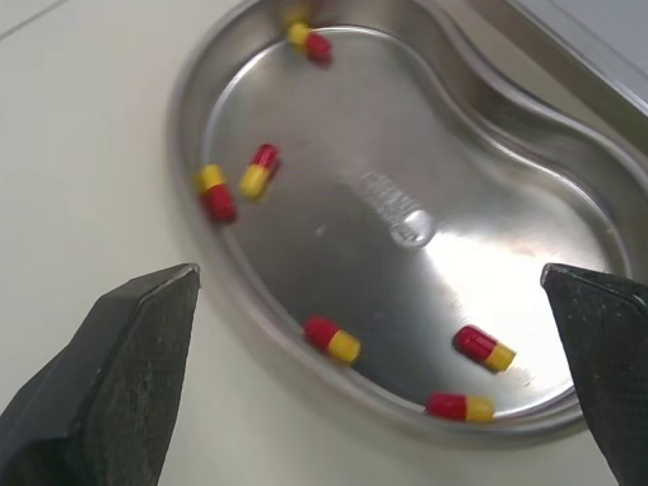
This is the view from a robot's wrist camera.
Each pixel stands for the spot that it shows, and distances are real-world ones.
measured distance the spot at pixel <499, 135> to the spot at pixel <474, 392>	9 cm
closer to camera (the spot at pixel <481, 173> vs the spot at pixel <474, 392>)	The spot at pixel <474, 392>
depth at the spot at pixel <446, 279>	17 cm
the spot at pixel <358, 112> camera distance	20 cm
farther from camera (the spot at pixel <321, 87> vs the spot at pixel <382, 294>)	The spot at pixel <321, 87>
